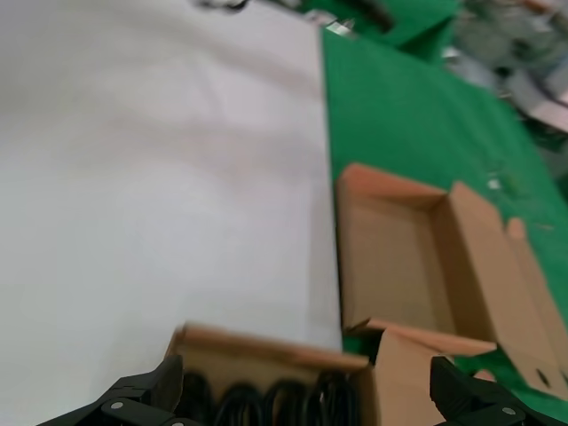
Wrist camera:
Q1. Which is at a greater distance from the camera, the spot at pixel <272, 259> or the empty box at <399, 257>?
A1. the empty box at <399, 257>

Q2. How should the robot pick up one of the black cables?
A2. Grip one bundle gently, lift straight up.

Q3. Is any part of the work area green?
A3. Yes, the right side.

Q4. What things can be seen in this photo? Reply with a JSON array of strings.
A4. ["open cardboard boxes", "black cables", "white surface", "green surface", "black gripper fingers"]

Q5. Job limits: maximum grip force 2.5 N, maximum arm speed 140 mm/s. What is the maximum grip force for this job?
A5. The maximum grip force is 2.5 N.

